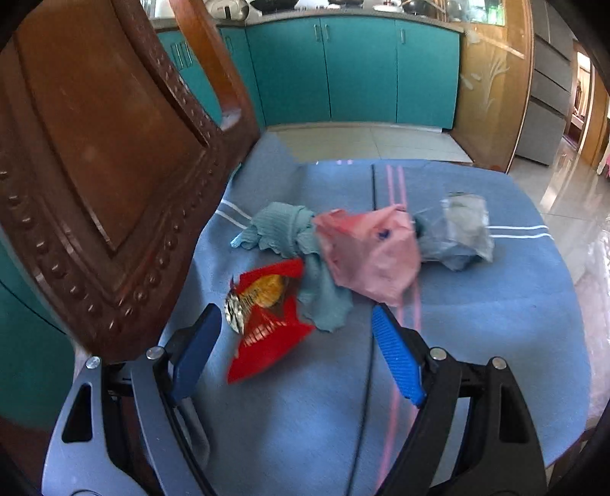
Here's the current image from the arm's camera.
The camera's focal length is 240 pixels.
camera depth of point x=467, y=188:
223 mm
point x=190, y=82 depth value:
578 mm
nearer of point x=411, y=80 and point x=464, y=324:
point x=464, y=324
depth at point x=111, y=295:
96 mm
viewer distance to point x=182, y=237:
156 mm
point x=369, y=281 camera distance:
146 mm
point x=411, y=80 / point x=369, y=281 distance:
1472 mm
